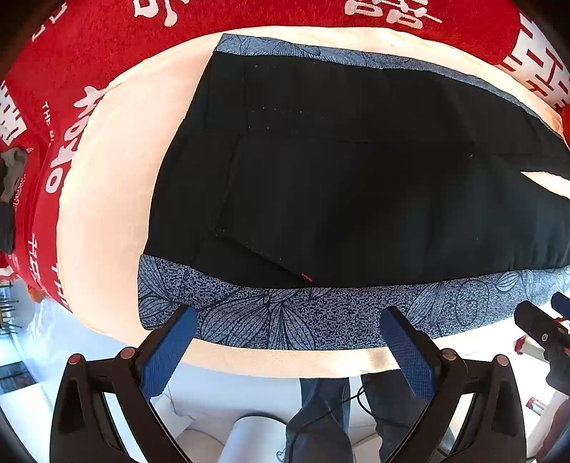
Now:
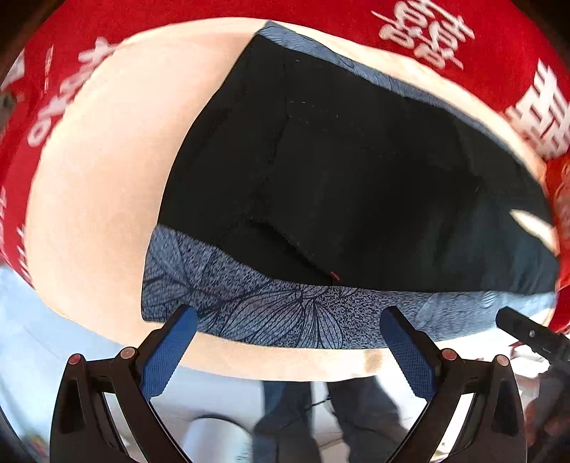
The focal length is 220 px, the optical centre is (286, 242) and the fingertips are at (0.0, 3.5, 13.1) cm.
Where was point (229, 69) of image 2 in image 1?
[193, 94]
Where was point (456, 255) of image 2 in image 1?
[456, 237]
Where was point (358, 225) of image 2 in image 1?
[329, 221]
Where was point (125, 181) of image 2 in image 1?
[128, 216]
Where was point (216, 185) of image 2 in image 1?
[183, 210]
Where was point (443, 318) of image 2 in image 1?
[447, 310]
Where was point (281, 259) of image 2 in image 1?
[254, 266]
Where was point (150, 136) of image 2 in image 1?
[140, 173]
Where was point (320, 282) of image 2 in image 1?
[291, 285]
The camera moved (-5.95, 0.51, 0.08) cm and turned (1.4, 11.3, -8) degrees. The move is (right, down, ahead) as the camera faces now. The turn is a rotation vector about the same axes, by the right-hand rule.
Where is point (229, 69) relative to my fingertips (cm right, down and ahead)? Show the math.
Match in image 1: (193, 94)
Lens distortion: noticeable, but triangulation still works here
Without the rotation = (193, 94) rotated by (-1.4, -11.3, 8) degrees = (163, 72)
Shift in x = 163 - 229 = -66 px
Pixels from centre = 163 - 286 = -123 px
Depth = (focal length · move right - pixels from centre · move ahead) / shift = (220 · (-5.95) - (-123) · 0.08) / (-66) = (-1309 - (-9.84)) / (-66) = -1299.16 / (-66) = 19.7 cm
Right of the camera ≈ -6.8 cm
Down from the camera ≈ -20.8 cm
Offset = (right, down, depth) - fingertips = (-6.8, -20.8, 19.7) - (0.0, 3.5, 13.1) = (-6.8, -24.3, 6.6) cm
Would the fingertips close on that exact spot? no
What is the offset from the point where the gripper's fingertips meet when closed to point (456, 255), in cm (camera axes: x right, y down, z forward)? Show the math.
Match in image 1: (456, 237)
Lens distortion: too large to triangulate
Depth by eye ≈ 18.2 cm
Right of the camera ≈ 18.0 cm
Down from the camera ≈ 1.3 cm
Offset = (right, down, depth) - fingertips = (18.0, 1.3, 18.2) - (0.0, 3.5, 13.1) = (18.0, -2.2, 5.1) cm
Would the fingertips close on that exact spot? no
